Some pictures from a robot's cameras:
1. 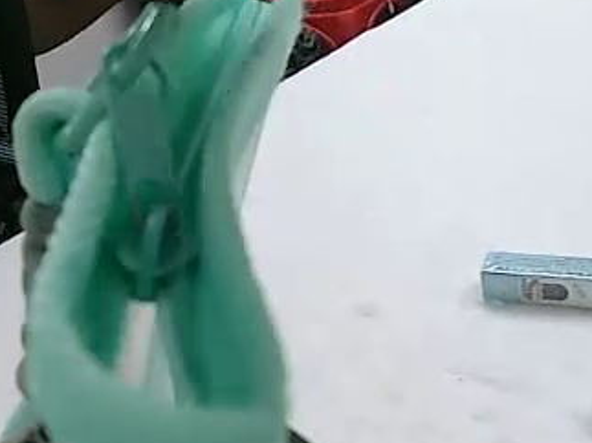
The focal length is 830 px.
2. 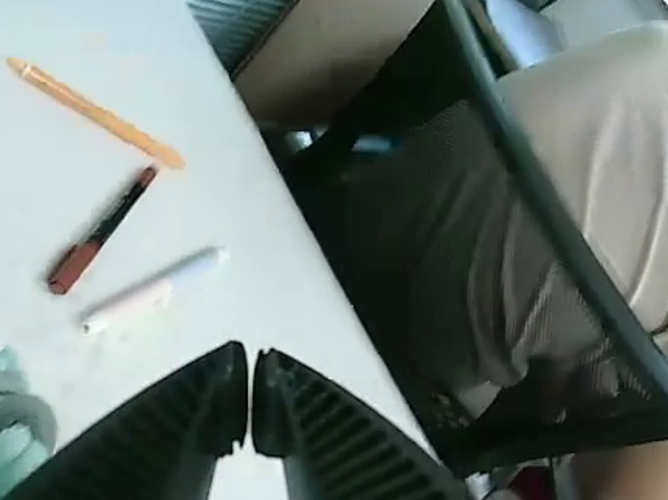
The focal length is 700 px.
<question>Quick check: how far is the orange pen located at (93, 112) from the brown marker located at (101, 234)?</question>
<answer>about 94 millimeters</answer>
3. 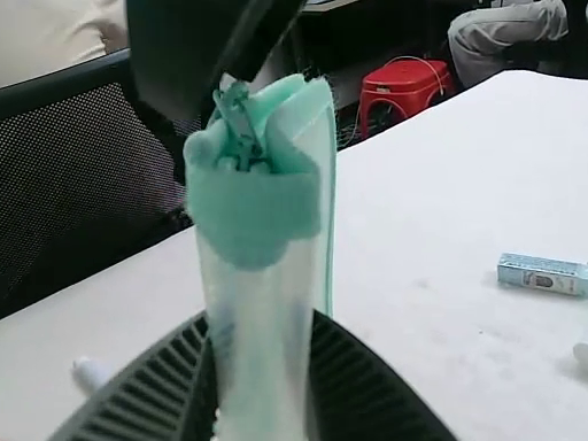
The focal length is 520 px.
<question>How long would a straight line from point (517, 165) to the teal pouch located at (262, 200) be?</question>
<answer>about 444 millimeters</answer>
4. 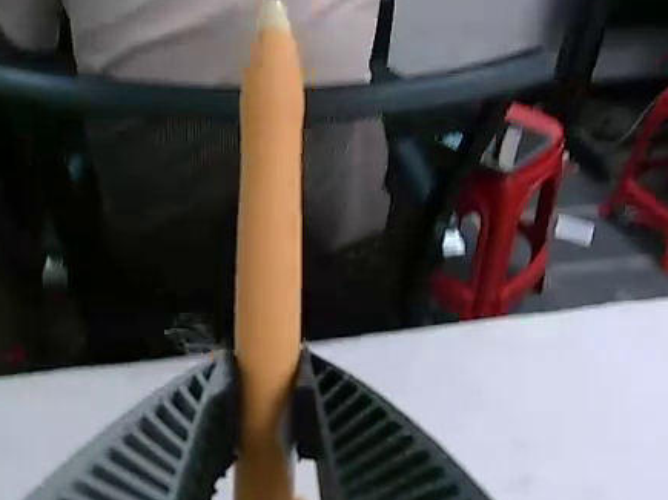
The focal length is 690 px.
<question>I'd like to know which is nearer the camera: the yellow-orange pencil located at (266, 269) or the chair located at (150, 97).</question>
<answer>the yellow-orange pencil</answer>
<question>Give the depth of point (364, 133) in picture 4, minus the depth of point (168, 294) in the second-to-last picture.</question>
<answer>285 millimeters</answer>
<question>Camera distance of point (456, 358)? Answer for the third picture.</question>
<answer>about 312 millimeters</answer>
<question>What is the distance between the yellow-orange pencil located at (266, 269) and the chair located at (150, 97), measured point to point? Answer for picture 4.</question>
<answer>about 478 millimeters</answer>
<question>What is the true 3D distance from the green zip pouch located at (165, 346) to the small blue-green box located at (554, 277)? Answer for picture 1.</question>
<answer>about 275 millimeters</answer>
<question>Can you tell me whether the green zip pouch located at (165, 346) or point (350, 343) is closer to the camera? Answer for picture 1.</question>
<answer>the green zip pouch located at (165, 346)</answer>
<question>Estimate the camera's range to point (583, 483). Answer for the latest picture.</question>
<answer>about 474 millimeters</answer>
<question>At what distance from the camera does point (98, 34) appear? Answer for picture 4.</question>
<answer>about 656 millimeters</answer>
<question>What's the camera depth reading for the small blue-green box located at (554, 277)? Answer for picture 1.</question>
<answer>about 353 millimeters</answer>
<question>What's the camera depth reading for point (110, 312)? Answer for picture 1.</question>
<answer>about 104 millimeters</answer>
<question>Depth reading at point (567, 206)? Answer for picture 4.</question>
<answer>about 2028 millimeters</answer>
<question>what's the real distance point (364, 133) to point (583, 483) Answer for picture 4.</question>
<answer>about 386 millimeters</answer>
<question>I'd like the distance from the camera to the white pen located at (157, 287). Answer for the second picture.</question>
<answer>about 424 millimeters</answer>
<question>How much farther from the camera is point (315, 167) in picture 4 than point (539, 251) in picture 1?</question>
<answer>321 millimeters</answer>
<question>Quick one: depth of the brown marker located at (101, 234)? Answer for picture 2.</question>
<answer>about 413 millimeters</answer>
